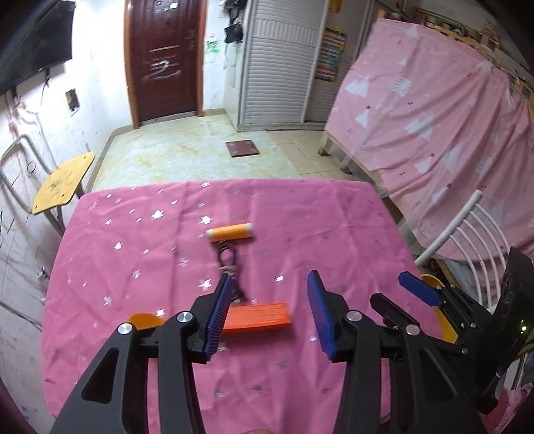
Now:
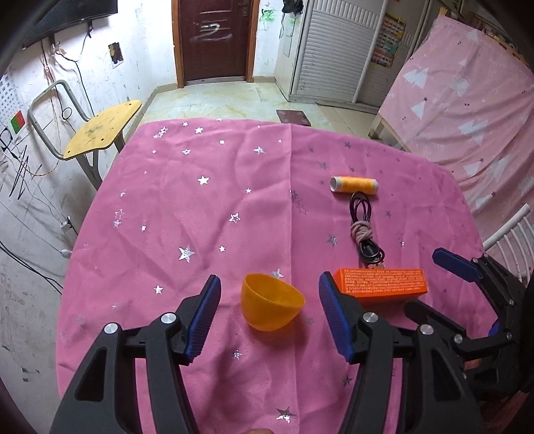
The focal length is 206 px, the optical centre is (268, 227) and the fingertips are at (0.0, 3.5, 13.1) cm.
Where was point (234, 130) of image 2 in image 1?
[143, 197]
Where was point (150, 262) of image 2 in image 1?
[90, 307]
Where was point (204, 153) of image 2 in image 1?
[121, 222]
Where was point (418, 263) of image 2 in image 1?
[295, 292]
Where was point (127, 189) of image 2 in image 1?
[73, 255]
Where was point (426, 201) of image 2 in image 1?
[322, 227]
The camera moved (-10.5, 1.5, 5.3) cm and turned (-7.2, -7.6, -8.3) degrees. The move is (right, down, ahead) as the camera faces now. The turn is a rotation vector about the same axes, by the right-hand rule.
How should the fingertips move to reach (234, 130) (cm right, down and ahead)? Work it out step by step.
Match in image 1: (143, 197)
Lens distortion: too large to triangulate
Depth by eye ~ 23.7 cm
Right of the camera ~ -4.3 cm
Down from the camera ~ -12.3 cm
Offset = (right, down, depth) - fingertips = (-4.3, -12.3, 23.7) - (0.0, 3.5, 13.1) = (-4.3, -15.8, 10.6) cm
Between the fingers? no
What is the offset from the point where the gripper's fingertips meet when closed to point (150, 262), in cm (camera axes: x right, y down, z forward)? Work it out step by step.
Match in image 1: (90, 307)
Lens distortion: too large to triangulate
Depth by eye ~ 14.5 cm
Right of the camera ~ -9.5 cm
Down from the camera ~ 2.9 cm
Offset = (right, down, depth) - fingertips = (-9.5, 2.9, 14.5) - (0.0, 3.5, 13.1) = (-9.5, -0.6, 1.4) cm
Between the fingers? no
